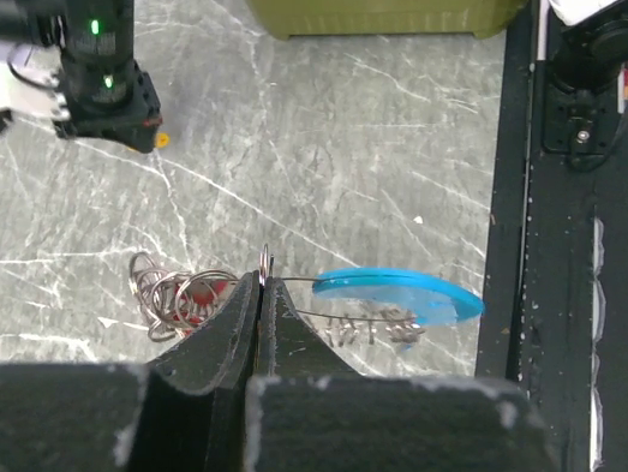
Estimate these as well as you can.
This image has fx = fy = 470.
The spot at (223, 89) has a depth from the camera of 24.7 inches.
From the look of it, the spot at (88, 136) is 17.7 inches from the camera.
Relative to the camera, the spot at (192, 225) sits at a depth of 22.6 inches.
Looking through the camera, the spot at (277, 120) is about 23.5 inches away.
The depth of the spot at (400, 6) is 21.0 inches.
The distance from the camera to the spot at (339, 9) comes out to 21.5 inches.
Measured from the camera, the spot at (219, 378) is 2.8 inches away.
